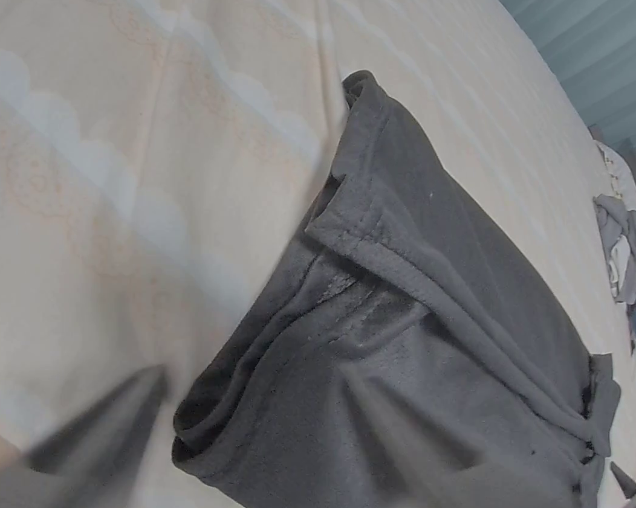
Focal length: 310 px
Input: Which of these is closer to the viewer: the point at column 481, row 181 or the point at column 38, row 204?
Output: point at column 38, row 204
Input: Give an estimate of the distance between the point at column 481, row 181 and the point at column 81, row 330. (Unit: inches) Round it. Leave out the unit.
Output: 10
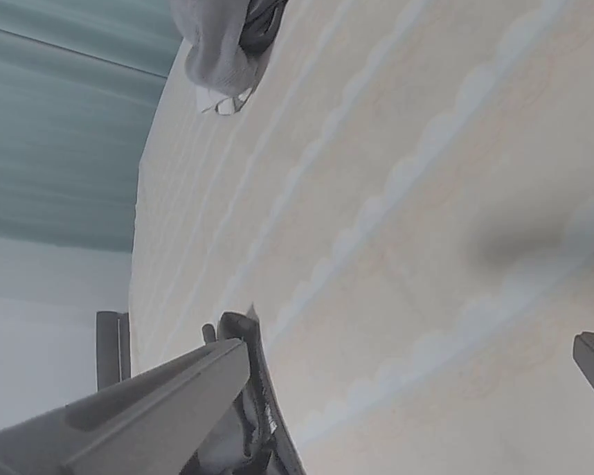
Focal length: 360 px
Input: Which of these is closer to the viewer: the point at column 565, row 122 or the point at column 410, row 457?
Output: point at column 565, row 122
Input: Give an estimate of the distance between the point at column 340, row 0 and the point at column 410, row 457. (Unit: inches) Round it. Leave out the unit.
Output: 12
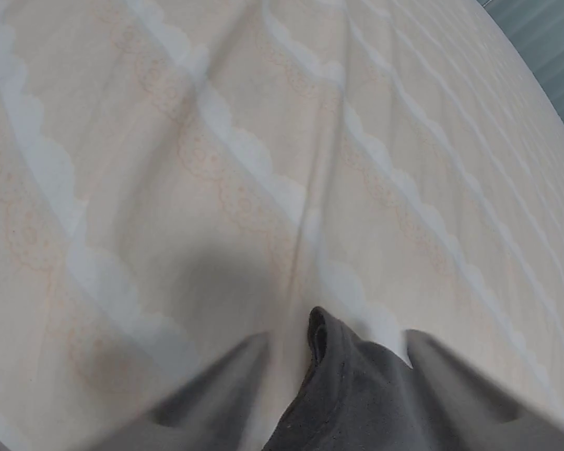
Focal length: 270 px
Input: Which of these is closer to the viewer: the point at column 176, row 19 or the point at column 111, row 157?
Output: point at column 111, row 157
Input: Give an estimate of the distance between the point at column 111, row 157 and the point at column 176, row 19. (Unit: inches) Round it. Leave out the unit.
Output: 3
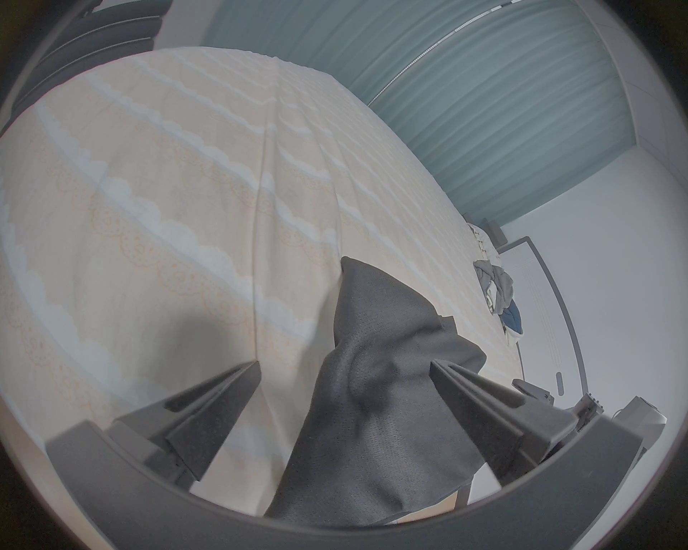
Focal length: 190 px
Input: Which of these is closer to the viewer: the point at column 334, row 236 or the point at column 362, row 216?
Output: point at column 334, row 236
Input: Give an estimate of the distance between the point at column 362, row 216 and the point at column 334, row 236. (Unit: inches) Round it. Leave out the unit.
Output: 3
